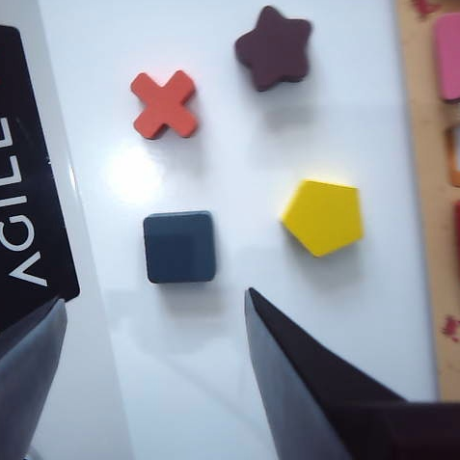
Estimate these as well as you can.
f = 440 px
Query: Which direction, right or left, gets the red cross at pixel <165, 102> over to the yellow pentagon at pixel <321, 216>?
Result: Right.
Query: If the red cross at pixel <165, 102> stays put, which way does the brown star block at pixel <272, 49> go to reach it, right or left?
Result: Left.
Query: Is the yellow pentagon at pixel <321, 216> less than 0.8 inches in width? Return a boolean.
Result: False
Query: Which direction in the image, down or up, should the yellow pentagon at pixel <321, 216> be moved toward the brown star block at pixel <272, 49>?
Result: Up.
Query: To put the yellow pentagon at pixel <321, 216> at the red cross at pixel <165, 102>, which way in the frame must it move? Answer with up or down.
Result: Up.
